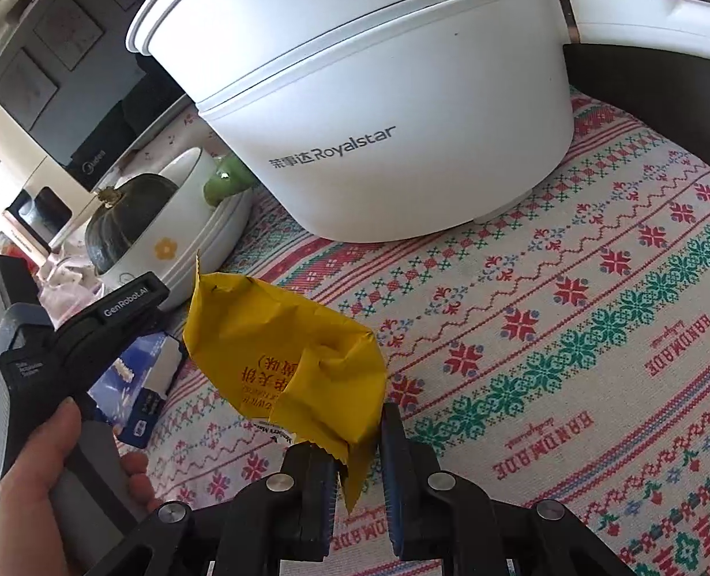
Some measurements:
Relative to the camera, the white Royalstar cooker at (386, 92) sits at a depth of 11.9 centimetres.
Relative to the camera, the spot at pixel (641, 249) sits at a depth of 12.5 centimetres.
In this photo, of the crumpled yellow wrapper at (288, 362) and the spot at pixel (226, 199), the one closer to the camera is the crumpled yellow wrapper at (288, 362).
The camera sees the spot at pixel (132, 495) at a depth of 12.4 centimetres.
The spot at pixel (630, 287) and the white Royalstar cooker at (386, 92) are 12.7 centimetres apart.
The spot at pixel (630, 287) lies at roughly 11.9 centimetres from the camera.
